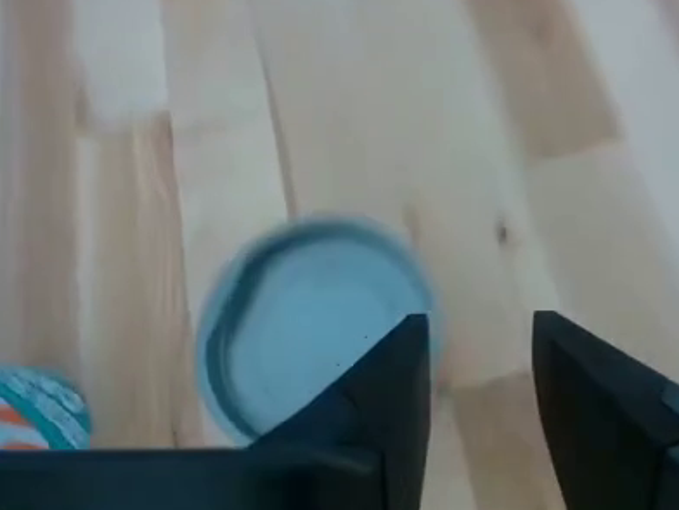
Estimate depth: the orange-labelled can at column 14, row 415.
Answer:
18.8 cm
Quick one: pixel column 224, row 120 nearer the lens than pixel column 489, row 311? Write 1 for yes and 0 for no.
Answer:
0
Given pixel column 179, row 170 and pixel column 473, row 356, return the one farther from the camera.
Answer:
Pixel column 179, row 170
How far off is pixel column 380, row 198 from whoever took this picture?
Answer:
21.8 cm
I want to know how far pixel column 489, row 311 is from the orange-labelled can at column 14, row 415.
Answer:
15.3 cm
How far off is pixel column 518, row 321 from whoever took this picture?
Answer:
19.1 cm
